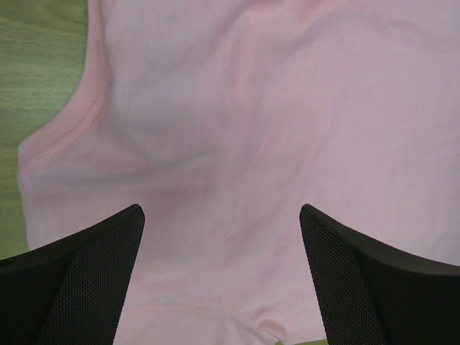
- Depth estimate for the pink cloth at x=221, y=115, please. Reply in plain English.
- Somewhere near 0.233 m.
